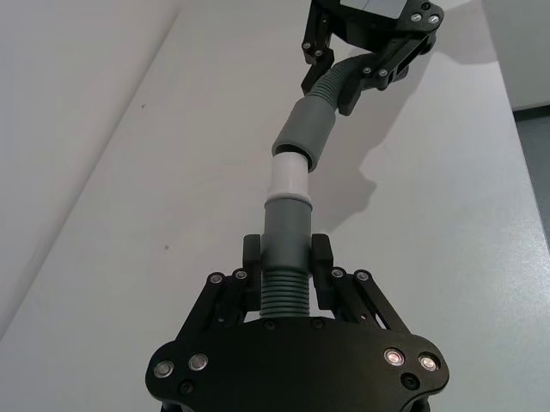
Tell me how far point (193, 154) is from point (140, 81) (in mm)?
273

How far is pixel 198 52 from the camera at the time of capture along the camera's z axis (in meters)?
0.59

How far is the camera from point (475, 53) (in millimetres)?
420

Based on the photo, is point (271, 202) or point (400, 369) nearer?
point (400, 369)

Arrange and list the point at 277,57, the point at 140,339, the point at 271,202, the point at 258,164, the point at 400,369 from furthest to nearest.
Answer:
1. the point at 277,57
2. the point at 258,164
3. the point at 140,339
4. the point at 271,202
5. the point at 400,369

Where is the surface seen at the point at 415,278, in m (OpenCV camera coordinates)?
(0.106, 0.053, 0.252)

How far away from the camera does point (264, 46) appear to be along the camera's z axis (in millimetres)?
559

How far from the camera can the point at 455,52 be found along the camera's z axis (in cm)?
43.0

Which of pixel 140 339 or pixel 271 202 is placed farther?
pixel 140 339

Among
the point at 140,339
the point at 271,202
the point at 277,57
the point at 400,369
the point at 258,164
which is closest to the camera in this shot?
the point at 400,369

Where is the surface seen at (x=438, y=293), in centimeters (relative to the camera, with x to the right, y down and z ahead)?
(11.9, 6.3, 24.3)

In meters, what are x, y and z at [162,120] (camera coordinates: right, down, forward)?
(-0.153, -0.119, 0.463)

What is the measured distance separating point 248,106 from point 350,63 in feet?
0.82

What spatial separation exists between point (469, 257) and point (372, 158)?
5.11 inches

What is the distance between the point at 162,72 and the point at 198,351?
1.849ft

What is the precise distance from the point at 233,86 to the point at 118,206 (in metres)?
0.25

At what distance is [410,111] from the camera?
37.4cm

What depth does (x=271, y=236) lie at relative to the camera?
6.25 inches

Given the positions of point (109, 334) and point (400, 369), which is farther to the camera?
point (109, 334)

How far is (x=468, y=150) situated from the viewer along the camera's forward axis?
321 mm

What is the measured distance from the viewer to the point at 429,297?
0.24m

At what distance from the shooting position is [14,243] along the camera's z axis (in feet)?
1.15

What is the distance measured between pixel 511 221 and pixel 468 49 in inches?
10.78
